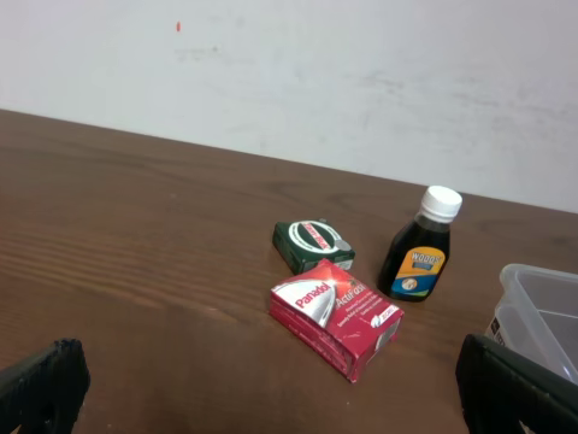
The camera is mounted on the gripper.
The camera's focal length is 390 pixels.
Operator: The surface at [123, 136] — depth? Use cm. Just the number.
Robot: 59.7
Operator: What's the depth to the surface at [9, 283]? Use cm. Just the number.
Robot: 30.7
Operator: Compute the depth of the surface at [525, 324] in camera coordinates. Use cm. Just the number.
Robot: 23.8
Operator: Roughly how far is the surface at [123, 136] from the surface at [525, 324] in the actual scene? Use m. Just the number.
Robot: 0.569
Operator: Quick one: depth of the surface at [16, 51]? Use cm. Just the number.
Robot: 55.6
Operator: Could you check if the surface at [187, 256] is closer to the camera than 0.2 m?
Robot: No
